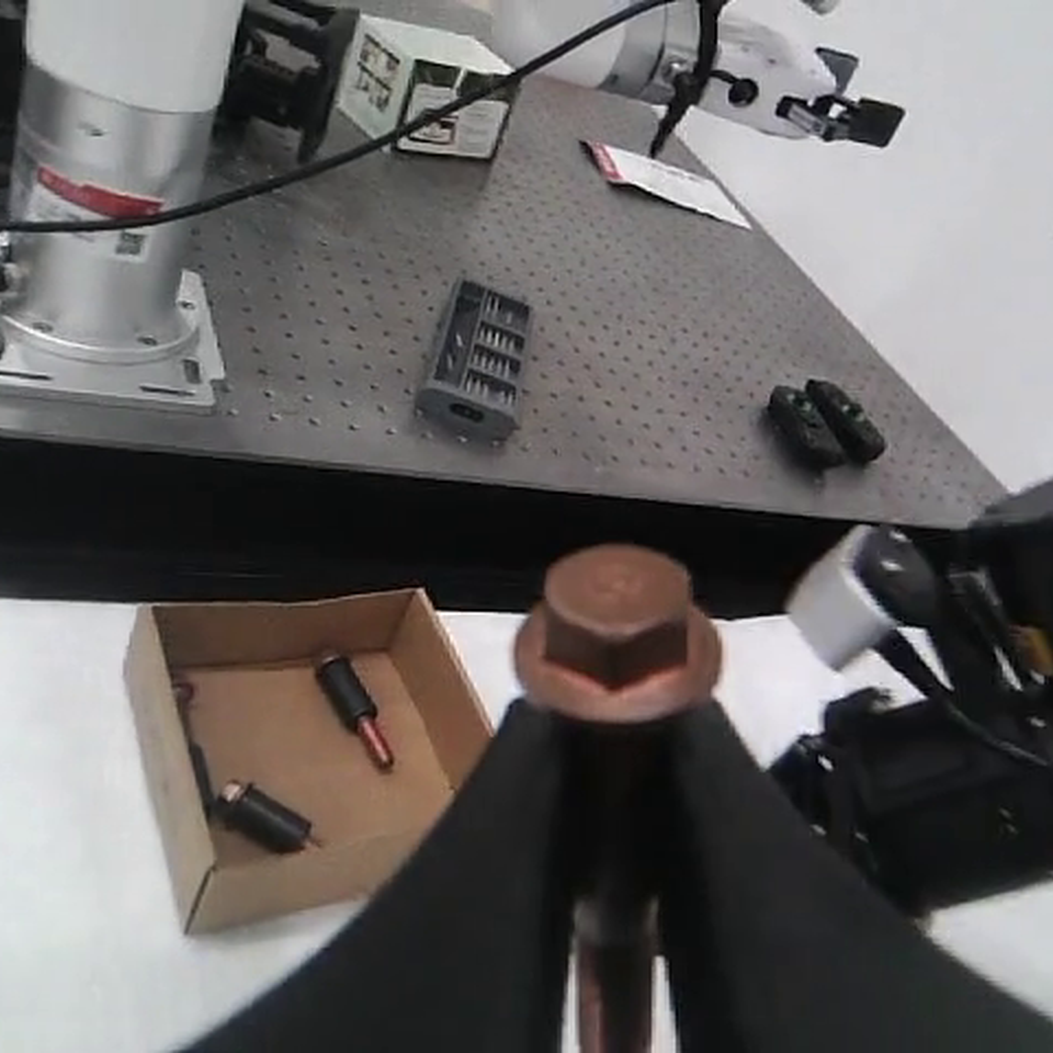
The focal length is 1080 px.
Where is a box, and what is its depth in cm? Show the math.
Position in the image: (259, 714)
Opposite edges: (148, 776), (476, 698)
Size in pixels = sqrt((476 - 148)^2 + (776 - 698)^2) = 337 px
Actual size: about 15.3 cm
Depth = focal length * actual size / size in pixels = 1080 * 15.3 / 337 = 49.0 cm
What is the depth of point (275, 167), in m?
0.919
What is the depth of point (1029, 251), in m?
1.019
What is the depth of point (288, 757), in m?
0.530
